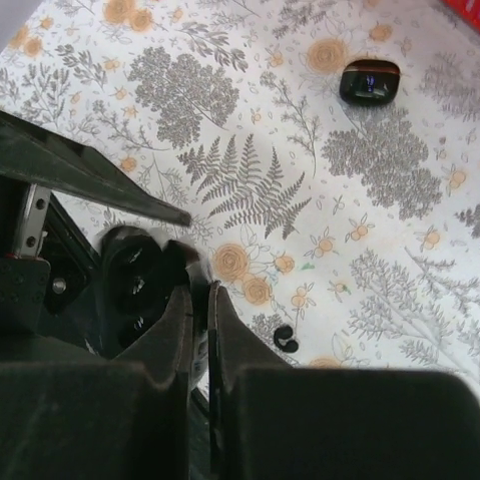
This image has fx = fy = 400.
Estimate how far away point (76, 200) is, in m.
0.493
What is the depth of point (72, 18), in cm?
53.2
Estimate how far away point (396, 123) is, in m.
0.378
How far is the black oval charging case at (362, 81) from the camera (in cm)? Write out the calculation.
Actual span ≈ 5.2 cm
Opposite edges: (341, 80), (398, 85)
Span in the image = √((398 - 341)² + (85 - 80)²) = 57 px
Depth = focal length × actual span / span in the image = 400 × 5.2 / 57 = 36.5 cm
